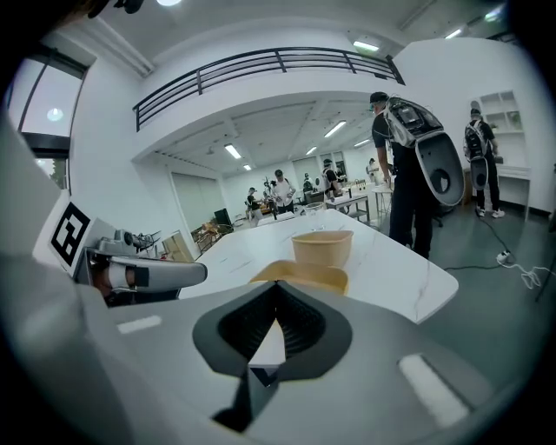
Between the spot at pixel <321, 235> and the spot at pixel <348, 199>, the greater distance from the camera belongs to the spot at pixel <348, 199>.
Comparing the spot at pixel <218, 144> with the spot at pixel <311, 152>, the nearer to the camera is the spot at pixel <218, 144>.
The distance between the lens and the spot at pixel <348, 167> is 466 cm.
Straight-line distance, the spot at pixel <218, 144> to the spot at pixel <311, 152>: 350 cm.
